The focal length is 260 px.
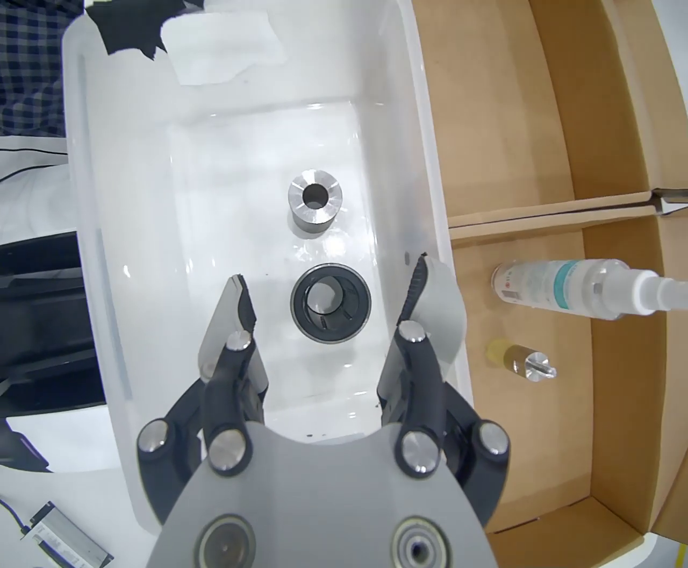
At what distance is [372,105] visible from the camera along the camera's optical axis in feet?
0.690

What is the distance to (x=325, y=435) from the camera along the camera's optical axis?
0.235 meters

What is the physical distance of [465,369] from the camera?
143 millimetres

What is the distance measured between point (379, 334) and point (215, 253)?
16.5 centimetres

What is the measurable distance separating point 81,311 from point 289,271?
1.759 feet

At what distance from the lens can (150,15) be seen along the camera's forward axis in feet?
0.420

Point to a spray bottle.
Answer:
(564, 291)

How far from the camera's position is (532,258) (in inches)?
9.76

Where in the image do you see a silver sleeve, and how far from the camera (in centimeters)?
(314, 200), 18.9 centimeters

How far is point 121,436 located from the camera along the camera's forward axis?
12.7 centimetres

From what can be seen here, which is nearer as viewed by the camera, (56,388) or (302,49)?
(302,49)

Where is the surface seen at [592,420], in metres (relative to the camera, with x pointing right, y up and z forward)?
(0.287, -0.162, 0.259)

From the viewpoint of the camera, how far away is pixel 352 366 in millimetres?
238

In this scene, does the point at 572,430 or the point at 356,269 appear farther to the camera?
the point at 572,430

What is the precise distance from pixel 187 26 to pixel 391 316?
0.249 meters

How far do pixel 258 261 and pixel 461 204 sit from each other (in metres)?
0.196

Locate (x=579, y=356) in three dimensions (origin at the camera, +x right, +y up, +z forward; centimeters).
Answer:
(26.0, -8.8, 25.5)

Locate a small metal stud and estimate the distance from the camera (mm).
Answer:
[530,367], 201 mm

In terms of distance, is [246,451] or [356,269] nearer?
[246,451]

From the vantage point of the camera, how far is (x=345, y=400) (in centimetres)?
23.8

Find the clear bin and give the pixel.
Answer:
(428, 160)
